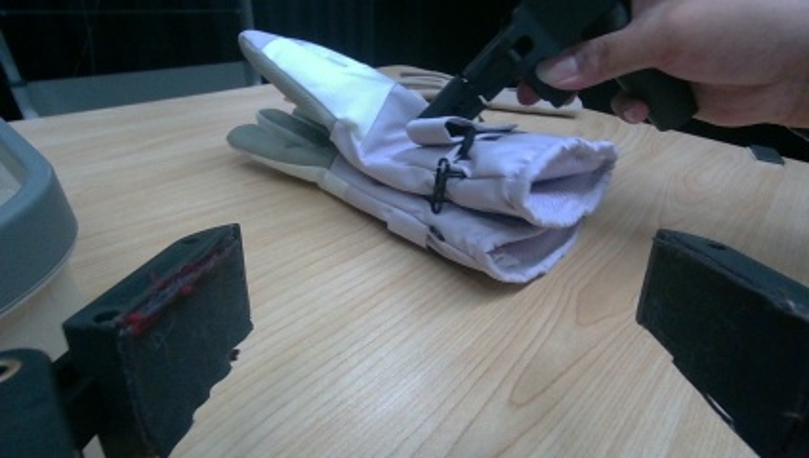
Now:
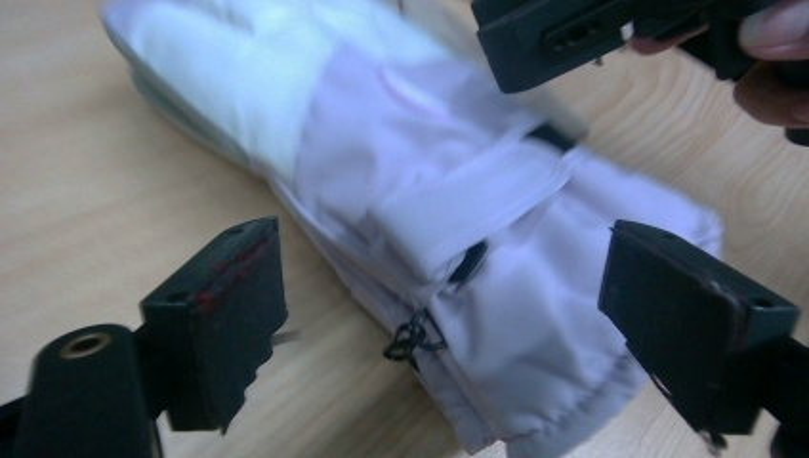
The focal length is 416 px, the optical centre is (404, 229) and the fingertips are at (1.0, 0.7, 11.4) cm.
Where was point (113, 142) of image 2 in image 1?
[214, 181]
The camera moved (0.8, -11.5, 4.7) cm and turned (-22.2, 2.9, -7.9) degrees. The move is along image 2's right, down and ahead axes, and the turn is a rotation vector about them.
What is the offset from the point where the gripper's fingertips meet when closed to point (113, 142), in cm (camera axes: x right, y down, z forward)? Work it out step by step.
Same point in image 1: (214, 181)
Lens distortion: small
Without the rotation = (214, 181) rotated by (22.2, -2.9, 7.9) degrees = (179, -37)
Parallax in y = -37 - 142 = -179 px
Pixels from centre = -37 - 229 = -266 px
Depth = (focal length · move down - pixels from centre · move ahead) / parallax = (416 · (-11.5) - (-266) · 4.7) / (-179) = (-4784 - (-1250.2)) / (-179) = -3533.8 / (-179) = 19.7 cm
Right of the camera ≈ -14.0 cm
Down from the camera ≈ -4.2 cm
Offset = (right, down, depth) - fingertips = (-14.0, -4.2, 19.7) - (1.0, 0.7, 11.4) = (-15.0, -4.9, 8.3) cm
Between the fingers? no
